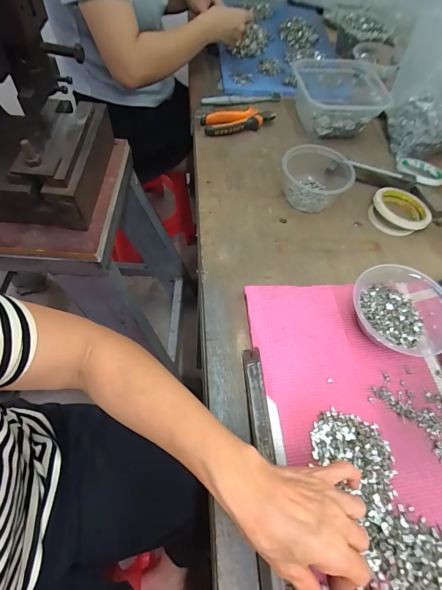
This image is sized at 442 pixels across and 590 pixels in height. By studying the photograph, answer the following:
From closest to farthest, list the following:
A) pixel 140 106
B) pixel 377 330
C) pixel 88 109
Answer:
pixel 377 330 < pixel 88 109 < pixel 140 106

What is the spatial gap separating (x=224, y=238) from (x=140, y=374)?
265 millimetres

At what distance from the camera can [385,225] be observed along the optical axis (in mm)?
535

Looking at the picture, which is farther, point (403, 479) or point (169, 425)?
point (403, 479)

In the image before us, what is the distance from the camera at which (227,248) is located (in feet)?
1.594

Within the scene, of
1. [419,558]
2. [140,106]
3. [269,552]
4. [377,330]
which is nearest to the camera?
[269,552]

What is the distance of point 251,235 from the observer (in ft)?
1.652

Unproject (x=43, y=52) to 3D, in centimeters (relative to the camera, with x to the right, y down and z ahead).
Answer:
(-22.6, -30.8, 40.5)

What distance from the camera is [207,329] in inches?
16.38

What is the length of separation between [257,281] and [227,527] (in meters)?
0.292

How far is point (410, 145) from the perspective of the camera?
60.7 cm

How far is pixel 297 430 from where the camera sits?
1.157 feet

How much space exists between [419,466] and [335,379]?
0.119 metres

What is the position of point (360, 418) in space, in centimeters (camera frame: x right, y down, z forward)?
(15.9, 14.0, 36.2)

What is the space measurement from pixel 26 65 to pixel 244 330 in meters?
0.435

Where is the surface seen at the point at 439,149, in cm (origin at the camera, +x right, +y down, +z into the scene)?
(43.4, -28.8, 63.4)

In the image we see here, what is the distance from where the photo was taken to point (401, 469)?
1.114 feet

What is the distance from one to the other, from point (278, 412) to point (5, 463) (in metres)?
0.264

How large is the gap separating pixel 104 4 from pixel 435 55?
588mm

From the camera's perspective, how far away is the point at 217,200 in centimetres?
53.7

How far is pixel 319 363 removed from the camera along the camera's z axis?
0.393m

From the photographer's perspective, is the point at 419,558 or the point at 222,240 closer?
the point at 419,558

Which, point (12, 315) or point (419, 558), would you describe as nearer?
point (12, 315)
